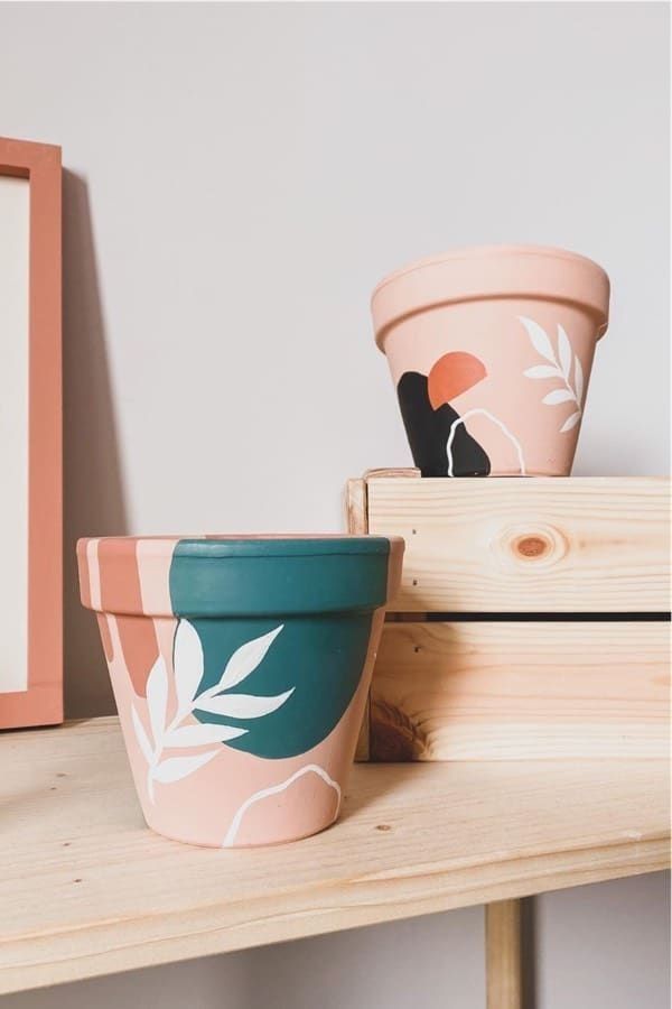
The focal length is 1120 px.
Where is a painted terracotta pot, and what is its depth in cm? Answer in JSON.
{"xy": [239, 673], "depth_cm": 52.7}
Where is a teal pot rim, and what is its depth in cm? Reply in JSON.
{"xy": [239, 574], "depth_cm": 51.7}
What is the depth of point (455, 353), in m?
0.699
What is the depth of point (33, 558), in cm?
76.4
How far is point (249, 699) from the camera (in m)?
0.528
